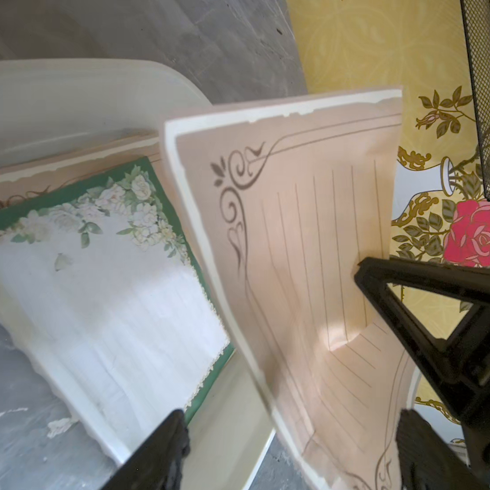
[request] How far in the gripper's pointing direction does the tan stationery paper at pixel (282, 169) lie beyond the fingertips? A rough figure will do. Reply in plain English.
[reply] The gripper's remaining advance to be level with the tan stationery paper at pixel (282, 169) is 5 cm.
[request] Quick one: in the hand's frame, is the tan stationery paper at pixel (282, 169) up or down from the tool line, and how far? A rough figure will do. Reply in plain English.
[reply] The TCP, moving up or down in the gripper's frame to center on the tan stationery paper at pixel (282, 169), needs to go 7 cm up.
